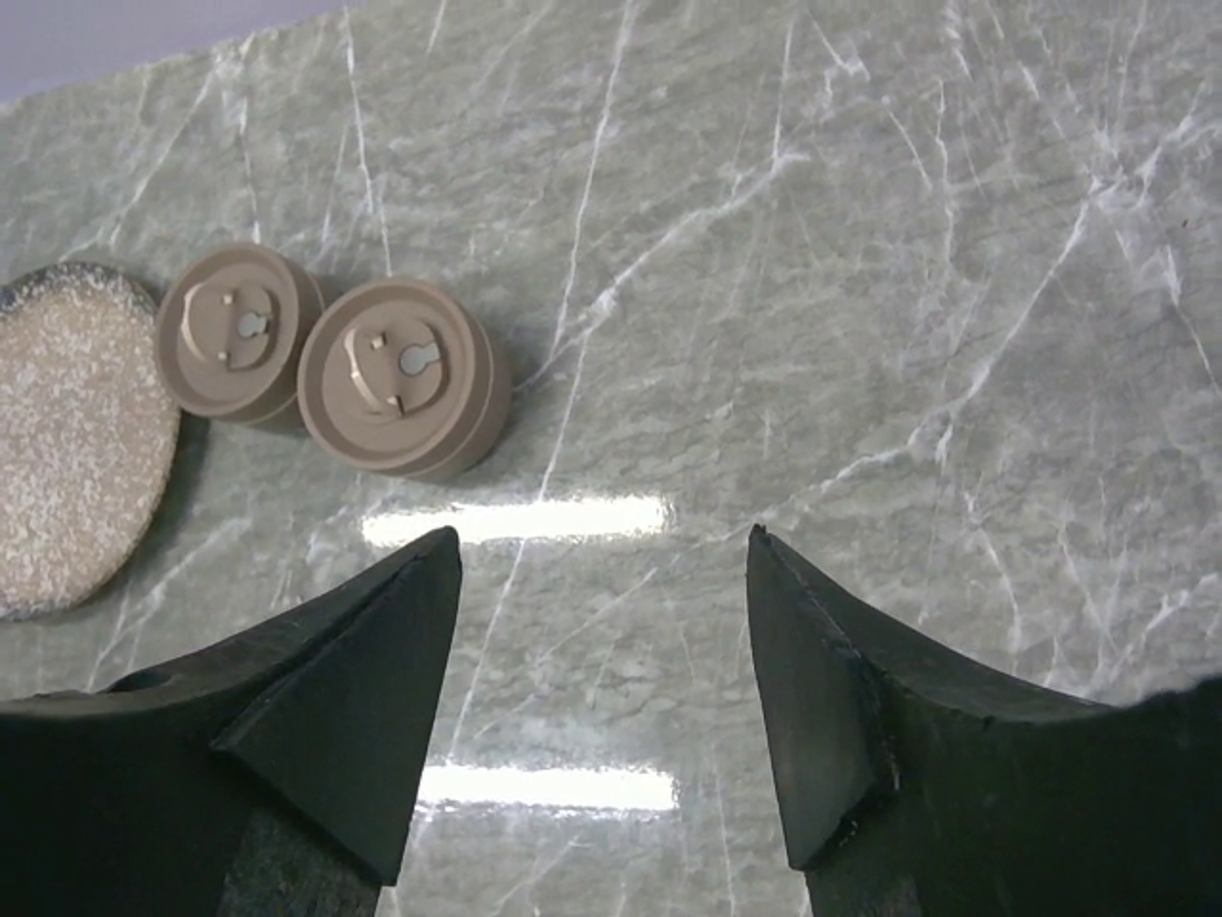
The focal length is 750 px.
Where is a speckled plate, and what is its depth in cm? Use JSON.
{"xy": [86, 409], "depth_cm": 56.7}
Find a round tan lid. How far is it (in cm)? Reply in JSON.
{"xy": [405, 383], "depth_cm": 43.0}
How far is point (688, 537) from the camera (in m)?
0.435
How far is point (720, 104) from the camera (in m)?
0.473
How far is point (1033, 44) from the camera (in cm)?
42.6
